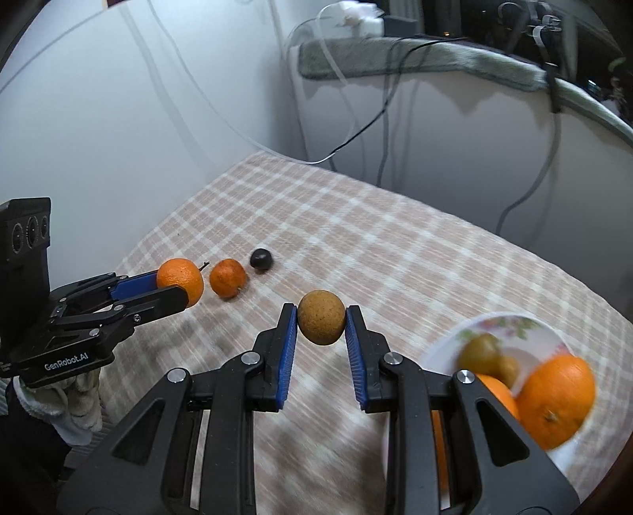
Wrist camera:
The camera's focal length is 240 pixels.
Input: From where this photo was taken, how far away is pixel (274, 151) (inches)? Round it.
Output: ~20 inches
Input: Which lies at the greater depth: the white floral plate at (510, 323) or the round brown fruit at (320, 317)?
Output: the white floral plate
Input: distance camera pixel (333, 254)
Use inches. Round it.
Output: ~10 inches
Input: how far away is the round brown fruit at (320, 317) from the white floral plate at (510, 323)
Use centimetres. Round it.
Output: ~15 centimetres
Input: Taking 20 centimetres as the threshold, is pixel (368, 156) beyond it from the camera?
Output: yes
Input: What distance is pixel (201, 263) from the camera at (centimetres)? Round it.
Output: ~27 centimetres
